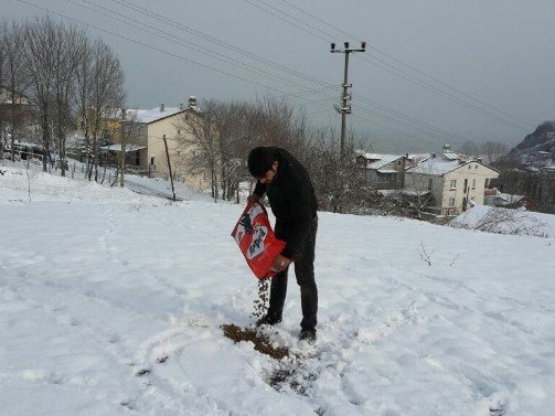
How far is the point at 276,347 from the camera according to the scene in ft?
13.6

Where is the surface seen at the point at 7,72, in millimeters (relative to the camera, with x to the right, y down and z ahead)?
(-21882, -10985, 39082)

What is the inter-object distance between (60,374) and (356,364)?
7.31 feet

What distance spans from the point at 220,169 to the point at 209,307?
134ft

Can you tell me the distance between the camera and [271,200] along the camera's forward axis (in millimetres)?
4101

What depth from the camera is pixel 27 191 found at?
22.7 m

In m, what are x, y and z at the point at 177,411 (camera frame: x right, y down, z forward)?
(-0.64, 1.29, 3.10)

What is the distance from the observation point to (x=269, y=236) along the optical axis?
162 inches

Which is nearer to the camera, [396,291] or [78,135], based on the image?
[396,291]

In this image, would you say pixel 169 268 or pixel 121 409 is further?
pixel 169 268

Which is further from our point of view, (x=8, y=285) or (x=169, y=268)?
(x=169, y=268)

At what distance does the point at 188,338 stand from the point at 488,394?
7.87ft

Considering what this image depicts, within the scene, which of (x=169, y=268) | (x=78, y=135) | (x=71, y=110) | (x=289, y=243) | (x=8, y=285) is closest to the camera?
(x=289, y=243)

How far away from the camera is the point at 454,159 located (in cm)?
5921

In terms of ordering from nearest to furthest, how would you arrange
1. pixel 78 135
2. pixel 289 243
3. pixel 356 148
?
pixel 289 243
pixel 356 148
pixel 78 135

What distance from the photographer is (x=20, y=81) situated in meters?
39.2

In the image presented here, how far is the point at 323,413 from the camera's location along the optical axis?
10.5 ft

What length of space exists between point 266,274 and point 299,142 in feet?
92.7

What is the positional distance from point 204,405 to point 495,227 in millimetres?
18068

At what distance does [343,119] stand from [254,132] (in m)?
17.5

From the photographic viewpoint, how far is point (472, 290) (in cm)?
637

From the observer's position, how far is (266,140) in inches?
1481

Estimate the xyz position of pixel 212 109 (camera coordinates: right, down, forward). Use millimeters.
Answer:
(-6282, -9464, 46918)
